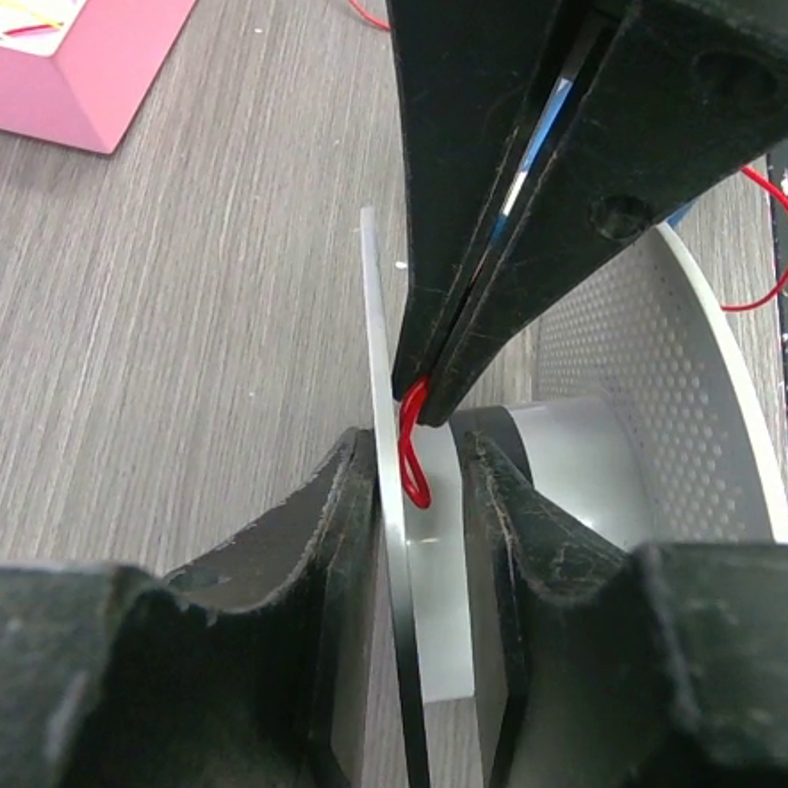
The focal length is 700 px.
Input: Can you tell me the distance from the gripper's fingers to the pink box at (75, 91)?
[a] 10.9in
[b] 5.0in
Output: a
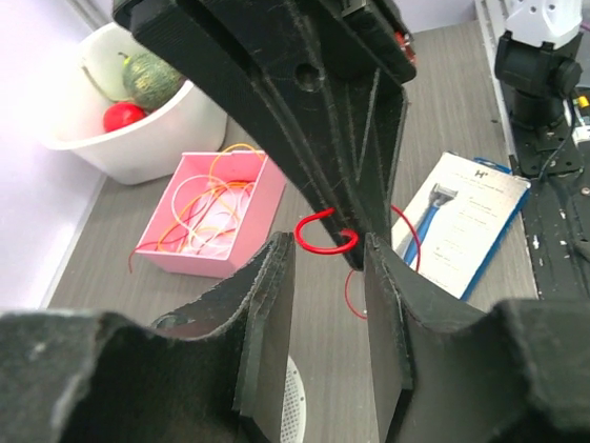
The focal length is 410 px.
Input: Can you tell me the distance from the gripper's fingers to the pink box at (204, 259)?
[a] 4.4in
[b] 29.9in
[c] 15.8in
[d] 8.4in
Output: c
